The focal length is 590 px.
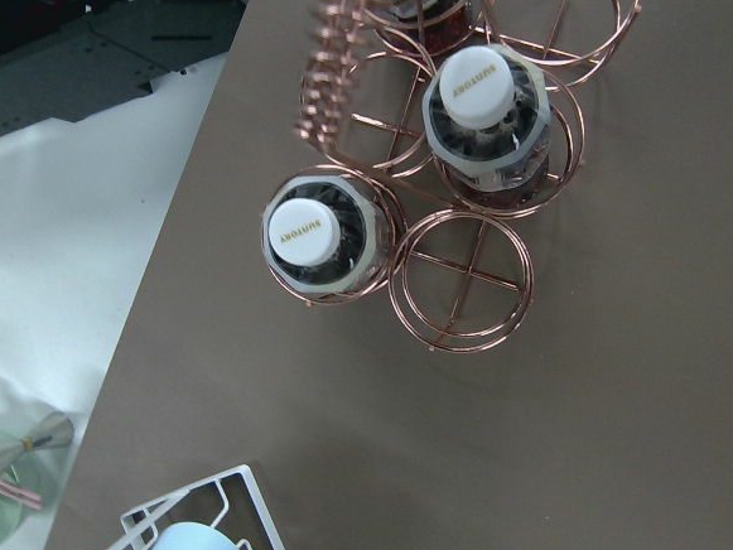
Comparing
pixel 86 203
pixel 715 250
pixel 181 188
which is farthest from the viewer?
pixel 86 203

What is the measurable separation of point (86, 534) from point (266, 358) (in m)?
0.243

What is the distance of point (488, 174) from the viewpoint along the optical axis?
332 millimetres

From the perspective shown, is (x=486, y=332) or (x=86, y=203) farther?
(x=86, y=203)

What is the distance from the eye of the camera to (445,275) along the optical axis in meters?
0.459

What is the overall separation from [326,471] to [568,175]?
304 millimetres

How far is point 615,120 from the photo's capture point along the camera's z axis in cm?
42.9

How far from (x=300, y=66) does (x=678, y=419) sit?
1.305ft

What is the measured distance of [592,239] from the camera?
1.429ft

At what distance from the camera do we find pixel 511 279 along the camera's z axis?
44.9 cm

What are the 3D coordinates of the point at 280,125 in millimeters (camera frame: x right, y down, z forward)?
(-70, -122, 482)

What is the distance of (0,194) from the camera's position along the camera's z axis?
0.754 meters

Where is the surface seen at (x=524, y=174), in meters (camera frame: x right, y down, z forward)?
(0.096, -0.061, 0.354)

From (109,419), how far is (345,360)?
0.225 m

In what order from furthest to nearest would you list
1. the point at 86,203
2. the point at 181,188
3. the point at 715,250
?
1. the point at 86,203
2. the point at 181,188
3. the point at 715,250

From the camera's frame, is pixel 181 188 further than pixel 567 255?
Yes

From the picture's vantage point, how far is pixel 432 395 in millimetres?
466

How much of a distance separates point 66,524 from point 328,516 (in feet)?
0.823

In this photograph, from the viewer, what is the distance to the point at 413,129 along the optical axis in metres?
0.459

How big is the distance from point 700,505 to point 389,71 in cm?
40.4

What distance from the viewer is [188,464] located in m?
0.514

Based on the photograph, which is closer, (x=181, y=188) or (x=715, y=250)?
(x=715, y=250)

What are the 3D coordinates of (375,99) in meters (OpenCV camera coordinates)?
(0.007, -0.139, 0.464)
